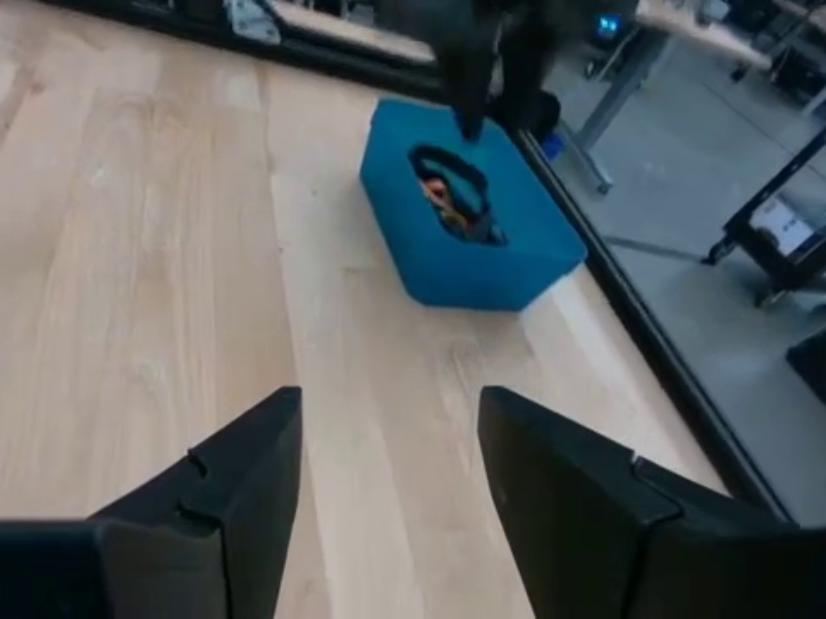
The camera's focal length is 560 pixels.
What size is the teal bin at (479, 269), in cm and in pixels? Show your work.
Real size ≈ 20.4 cm
Edges: (378, 104), (524, 306)
Apparent size = √((524 − 378)² + (306 − 104)²) = 249 px
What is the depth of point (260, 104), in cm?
52.5
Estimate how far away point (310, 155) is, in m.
0.492
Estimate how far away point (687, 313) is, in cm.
223.4
